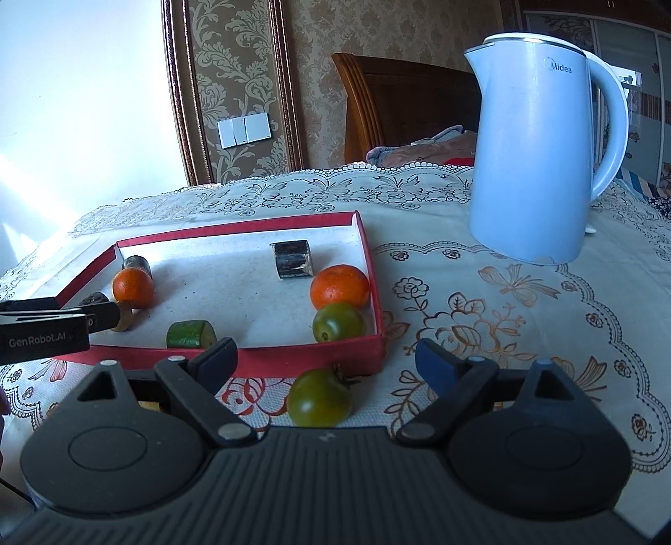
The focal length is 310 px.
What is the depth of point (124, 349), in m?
0.176
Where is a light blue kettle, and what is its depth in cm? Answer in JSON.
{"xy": [540, 160], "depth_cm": 23.0}
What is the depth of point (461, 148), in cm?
116.8
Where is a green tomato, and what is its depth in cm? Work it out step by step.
Position in the image: (337, 321)
Edges: (312, 326), (362, 316)
Span in pixels = √((362 - 312)² + (326 - 316)²) = 51 px
True span ≈ 3.3 cm
Distance from the camera = focal length · true span / span in pixels = 310 · 3.3 / 51 = 20.1 cm
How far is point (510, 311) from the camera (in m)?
0.212
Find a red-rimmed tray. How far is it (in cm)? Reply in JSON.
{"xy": [293, 356], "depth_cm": 17.2}
